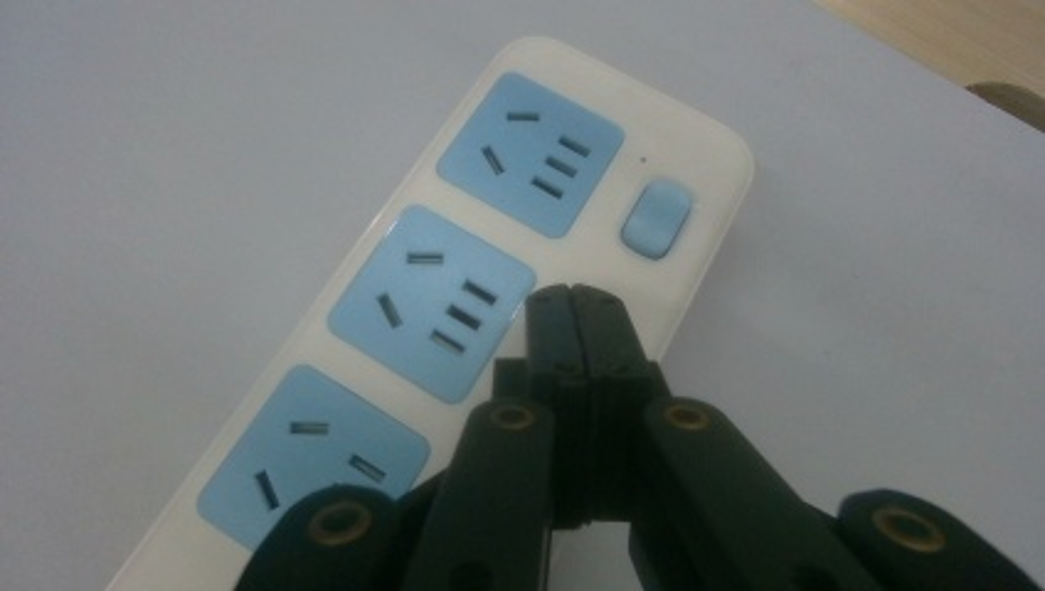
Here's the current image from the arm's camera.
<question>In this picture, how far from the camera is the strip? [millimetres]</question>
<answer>Looks like 118 mm.</answer>
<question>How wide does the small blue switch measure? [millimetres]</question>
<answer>Roughly 12 mm.</answer>
